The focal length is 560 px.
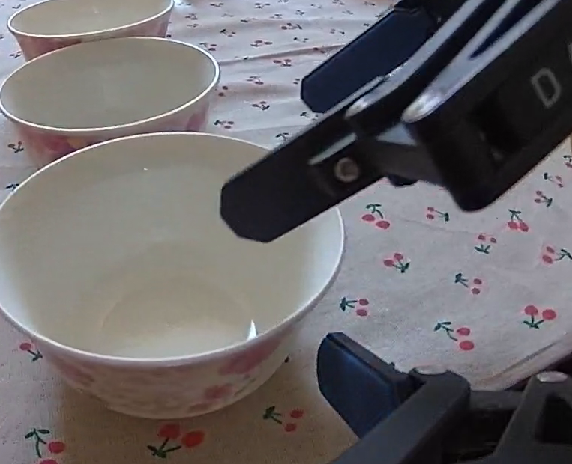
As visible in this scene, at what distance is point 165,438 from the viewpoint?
167 millimetres

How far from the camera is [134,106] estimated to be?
29.4 centimetres

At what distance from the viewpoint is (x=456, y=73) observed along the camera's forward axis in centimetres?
9.1

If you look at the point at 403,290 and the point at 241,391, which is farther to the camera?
the point at 403,290

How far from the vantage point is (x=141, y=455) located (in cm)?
16.1

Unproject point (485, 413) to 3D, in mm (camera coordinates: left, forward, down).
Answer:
(-36, 90, 31)

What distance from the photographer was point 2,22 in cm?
46.9

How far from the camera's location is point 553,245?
25.4 cm

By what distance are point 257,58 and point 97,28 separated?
0.12m

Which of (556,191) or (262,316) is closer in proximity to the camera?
(262,316)

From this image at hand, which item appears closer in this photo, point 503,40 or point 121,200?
point 503,40

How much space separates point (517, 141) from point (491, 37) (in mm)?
20

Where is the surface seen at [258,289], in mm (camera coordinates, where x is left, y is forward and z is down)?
(9, 195, 20)

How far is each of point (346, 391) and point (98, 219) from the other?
0.12 metres

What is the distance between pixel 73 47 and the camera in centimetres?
28.1

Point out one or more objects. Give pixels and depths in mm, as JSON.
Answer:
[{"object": "worktop", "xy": [462, 273], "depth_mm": 236}]

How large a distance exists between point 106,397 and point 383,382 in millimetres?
78

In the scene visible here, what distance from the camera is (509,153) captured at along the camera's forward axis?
0.285ft
